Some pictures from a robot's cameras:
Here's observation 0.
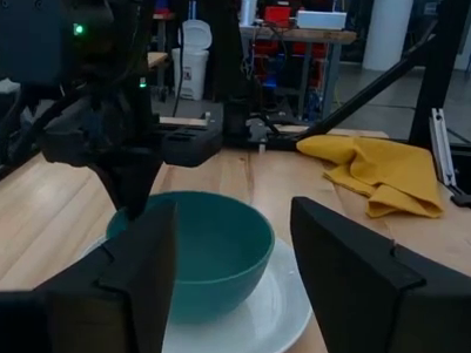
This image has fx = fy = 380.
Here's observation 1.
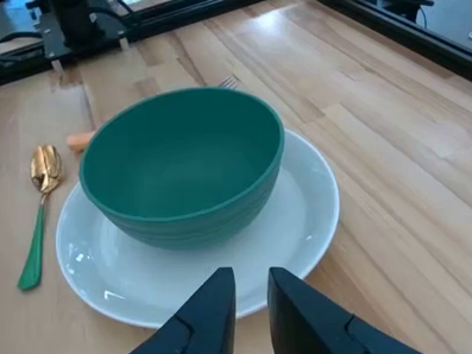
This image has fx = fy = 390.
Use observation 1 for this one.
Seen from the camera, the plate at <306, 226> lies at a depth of 0.299 m.
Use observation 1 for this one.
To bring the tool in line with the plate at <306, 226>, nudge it right.
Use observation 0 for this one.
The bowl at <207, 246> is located 0.304 m from the end effector's fingertips.
